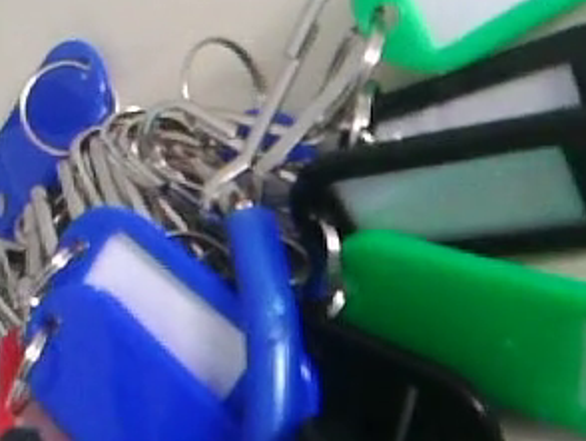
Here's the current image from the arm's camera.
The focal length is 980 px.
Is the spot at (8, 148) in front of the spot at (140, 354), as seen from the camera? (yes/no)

no

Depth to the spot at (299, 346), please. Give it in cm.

12.4 cm

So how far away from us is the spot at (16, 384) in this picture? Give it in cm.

14.9 cm

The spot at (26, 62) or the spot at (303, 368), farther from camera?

the spot at (26, 62)

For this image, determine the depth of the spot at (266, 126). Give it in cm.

15.2 cm

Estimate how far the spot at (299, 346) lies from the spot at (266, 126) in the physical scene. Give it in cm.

4.2 cm

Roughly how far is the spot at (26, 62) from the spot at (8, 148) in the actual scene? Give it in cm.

2.0 cm

